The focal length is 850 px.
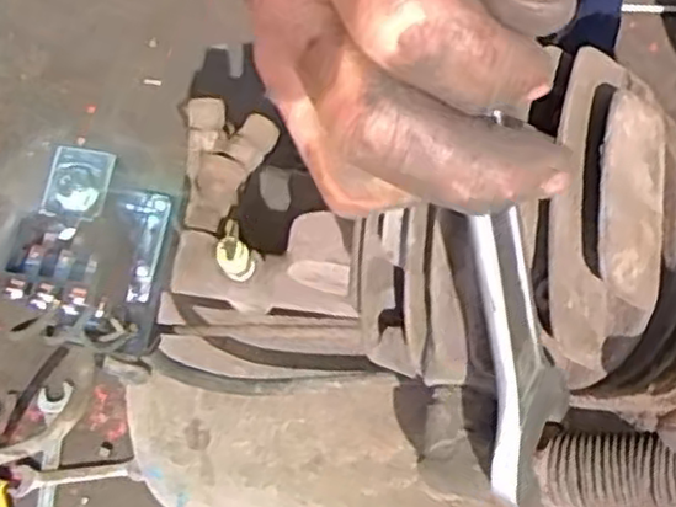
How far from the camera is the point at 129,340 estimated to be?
1.534ft

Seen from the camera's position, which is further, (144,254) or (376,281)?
(144,254)

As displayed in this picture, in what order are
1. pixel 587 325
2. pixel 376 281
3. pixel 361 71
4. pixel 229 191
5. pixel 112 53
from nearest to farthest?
pixel 361 71 → pixel 587 325 → pixel 376 281 → pixel 229 191 → pixel 112 53

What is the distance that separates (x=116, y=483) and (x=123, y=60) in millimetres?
534

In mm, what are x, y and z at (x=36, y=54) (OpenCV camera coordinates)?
(-395, -262, 1151)

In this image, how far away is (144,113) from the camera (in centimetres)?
111.4

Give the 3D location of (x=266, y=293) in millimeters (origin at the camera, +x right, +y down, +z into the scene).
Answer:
(-43, 24, 523)

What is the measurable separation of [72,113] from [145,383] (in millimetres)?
626

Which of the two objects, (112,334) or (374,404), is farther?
(374,404)

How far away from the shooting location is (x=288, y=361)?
597mm

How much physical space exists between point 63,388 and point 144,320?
63.1 cm

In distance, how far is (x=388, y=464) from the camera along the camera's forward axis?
594 mm

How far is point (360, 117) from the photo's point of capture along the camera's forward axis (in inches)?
7.19

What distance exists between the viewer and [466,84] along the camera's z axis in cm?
17.6

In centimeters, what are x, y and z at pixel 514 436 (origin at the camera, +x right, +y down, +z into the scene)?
(4.8, 5.0, 22.9)

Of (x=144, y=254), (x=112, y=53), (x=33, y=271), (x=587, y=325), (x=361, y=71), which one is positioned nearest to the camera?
(x=361, y=71)

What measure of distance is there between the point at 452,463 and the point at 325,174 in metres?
0.110

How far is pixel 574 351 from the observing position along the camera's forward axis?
254 millimetres

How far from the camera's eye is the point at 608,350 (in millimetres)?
262

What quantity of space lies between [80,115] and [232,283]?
0.687m

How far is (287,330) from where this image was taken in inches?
22.23

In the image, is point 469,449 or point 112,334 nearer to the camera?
point 469,449

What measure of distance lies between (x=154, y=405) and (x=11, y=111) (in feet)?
2.164
